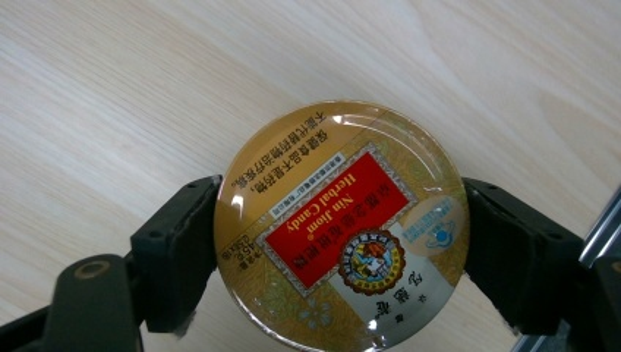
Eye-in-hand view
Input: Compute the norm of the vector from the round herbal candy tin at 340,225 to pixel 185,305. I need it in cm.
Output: 3.8 cm
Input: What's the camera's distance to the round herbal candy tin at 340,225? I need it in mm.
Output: 75 mm
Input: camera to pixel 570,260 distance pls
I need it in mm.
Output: 62 mm
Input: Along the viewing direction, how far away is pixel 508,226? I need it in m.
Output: 0.070 m
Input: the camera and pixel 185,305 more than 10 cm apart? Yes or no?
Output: No
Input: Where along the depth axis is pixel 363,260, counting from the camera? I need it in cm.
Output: 7.5 cm
